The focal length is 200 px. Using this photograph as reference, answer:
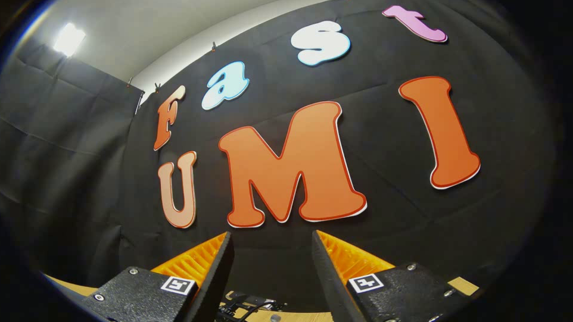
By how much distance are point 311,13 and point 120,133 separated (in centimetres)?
130.9

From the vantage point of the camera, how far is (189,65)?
36.57 inches

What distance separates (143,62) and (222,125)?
270.1 cm

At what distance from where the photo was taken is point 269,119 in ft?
1.709

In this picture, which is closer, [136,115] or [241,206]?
[241,206]

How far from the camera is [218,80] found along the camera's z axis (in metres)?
0.713

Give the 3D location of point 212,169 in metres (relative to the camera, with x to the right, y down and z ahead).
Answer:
(-0.226, 0.031, 0.548)

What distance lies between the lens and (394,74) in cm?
42.3

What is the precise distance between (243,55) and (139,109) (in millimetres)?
830

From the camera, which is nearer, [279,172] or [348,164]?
[348,164]

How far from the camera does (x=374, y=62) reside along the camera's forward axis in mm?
456

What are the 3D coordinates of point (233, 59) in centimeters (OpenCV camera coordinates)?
(-24.0, -53.6, 73.9)

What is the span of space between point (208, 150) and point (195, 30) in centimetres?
259.7

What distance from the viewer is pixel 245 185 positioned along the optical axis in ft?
1.583

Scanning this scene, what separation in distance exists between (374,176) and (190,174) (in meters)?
0.560

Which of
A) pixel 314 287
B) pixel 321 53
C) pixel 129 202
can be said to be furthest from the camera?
pixel 129 202

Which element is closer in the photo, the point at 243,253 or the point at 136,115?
the point at 243,253

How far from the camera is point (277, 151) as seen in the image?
0.474 metres

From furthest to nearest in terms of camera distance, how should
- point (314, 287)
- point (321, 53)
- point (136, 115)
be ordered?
point (136, 115), point (321, 53), point (314, 287)

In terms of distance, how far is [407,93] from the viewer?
391 millimetres

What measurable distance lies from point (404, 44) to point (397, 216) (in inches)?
23.67

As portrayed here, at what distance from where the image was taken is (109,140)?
0.713m

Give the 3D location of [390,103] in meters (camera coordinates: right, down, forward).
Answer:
(0.267, -0.158, 0.407)
